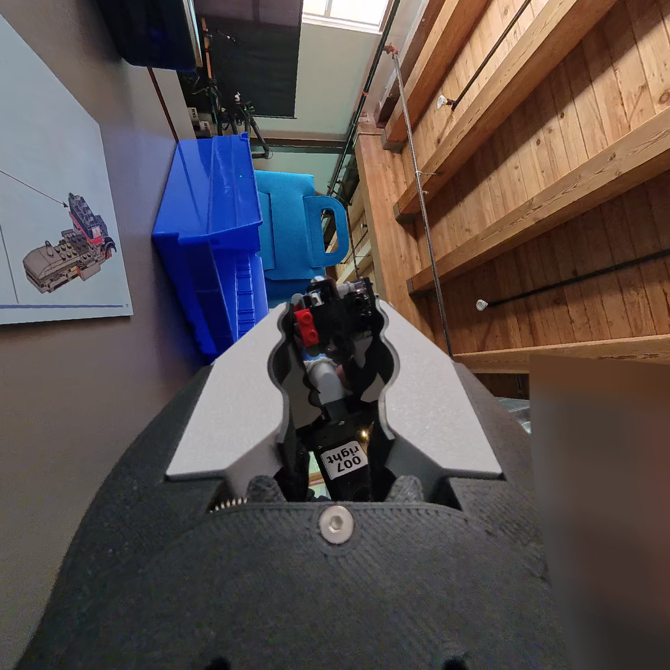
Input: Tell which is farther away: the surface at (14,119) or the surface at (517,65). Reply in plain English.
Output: In terms of distance to the camera, between the surface at (14,119) and the surface at (517,65) the larger belongs to the surface at (517,65).
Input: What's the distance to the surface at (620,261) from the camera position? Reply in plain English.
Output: The range from the camera to the surface at (620,261) is 203.0 centimeters.
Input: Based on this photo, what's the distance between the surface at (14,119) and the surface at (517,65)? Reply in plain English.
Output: Between the surface at (14,119) and the surface at (517,65), the distance is 341.2 centimeters.
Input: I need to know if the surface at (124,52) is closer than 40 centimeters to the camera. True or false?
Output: true
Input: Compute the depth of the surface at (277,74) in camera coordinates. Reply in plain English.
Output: The camera sees the surface at (277,74) at a depth of 366.0 centimeters.
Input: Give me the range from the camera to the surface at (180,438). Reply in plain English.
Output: In this image, the depth of the surface at (180,438) is roughly 7.0 centimeters.
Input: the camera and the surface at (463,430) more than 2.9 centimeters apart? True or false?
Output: true
